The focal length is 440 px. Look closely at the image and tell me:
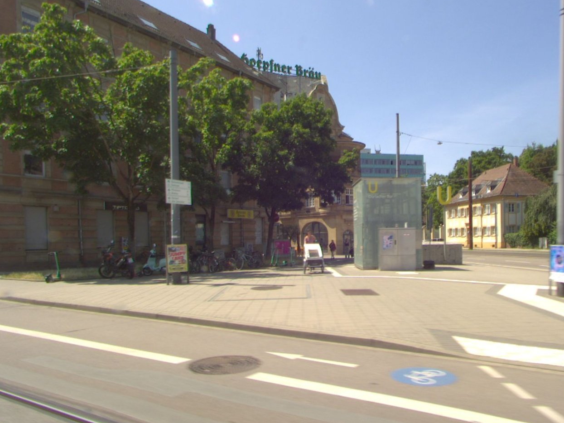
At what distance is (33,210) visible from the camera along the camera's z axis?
27041 mm

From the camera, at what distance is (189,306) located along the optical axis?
33.6 ft

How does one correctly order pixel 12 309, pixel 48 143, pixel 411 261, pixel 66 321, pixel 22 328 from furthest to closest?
pixel 48 143, pixel 411 261, pixel 12 309, pixel 66 321, pixel 22 328

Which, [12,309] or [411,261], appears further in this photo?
[411,261]

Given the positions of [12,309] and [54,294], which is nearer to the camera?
[12,309]

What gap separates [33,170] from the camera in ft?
98.6

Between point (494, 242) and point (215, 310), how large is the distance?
204ft

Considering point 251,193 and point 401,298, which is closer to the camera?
point 401,298

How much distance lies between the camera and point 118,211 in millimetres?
30852

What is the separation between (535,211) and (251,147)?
133 ft

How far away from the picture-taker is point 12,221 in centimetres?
2596

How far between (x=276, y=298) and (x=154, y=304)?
9.26 feet

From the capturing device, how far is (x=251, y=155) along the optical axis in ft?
108

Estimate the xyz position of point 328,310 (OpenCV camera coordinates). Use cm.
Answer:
(98, 197, 909)

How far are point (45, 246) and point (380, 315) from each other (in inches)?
962

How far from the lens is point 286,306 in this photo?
9641 mm

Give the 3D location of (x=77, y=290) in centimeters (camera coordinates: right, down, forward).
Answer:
(-616, 234, 1443)

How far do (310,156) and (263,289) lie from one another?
18.4 metres

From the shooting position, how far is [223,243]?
3817 centimetres

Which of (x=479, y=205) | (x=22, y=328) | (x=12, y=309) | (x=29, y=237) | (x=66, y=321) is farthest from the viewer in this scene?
(x=479, y=205)

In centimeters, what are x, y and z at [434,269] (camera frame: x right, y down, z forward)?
(713, 258, 2001)

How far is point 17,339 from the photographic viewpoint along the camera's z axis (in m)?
7.70

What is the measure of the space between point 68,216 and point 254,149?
12.2m
